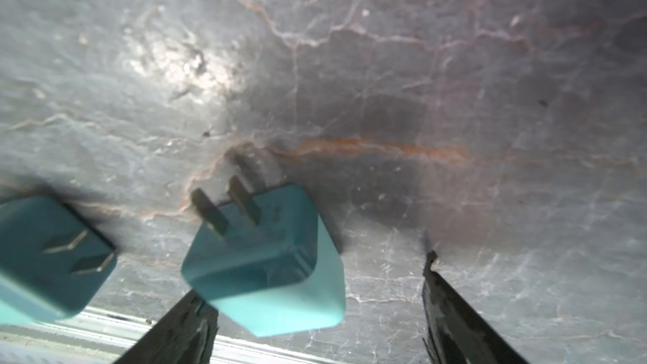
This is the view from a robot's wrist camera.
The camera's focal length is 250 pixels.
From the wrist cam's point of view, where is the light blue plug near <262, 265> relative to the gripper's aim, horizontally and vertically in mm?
left by 17 millimeters and up by 31 millimeters
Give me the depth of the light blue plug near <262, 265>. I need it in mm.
71 millimeters
